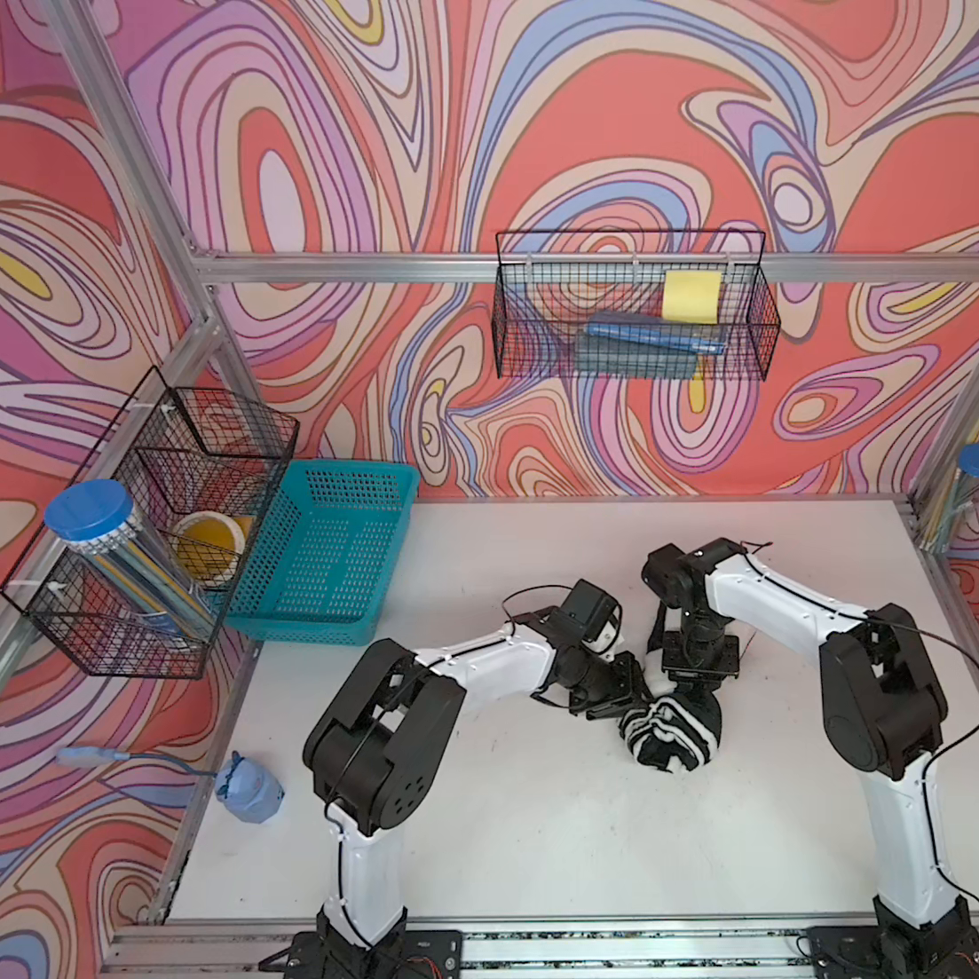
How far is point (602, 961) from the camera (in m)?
0.766
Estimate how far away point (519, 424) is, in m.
1.137
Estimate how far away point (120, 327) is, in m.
0.787
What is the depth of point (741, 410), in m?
1.126
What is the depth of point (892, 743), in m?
0.562
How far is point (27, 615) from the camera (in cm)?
61.1
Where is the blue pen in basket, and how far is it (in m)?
(633, 334), 0.894 m
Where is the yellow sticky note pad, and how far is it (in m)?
(688, 296), 0.909 m
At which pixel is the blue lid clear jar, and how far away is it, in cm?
(94, 518), 57.4 cm
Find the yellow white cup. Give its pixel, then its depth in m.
(209, 549), 0.716 m
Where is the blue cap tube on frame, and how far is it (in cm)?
(977, 466), 103.7 cm
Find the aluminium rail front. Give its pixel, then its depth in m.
(658, 968), 0.759 m
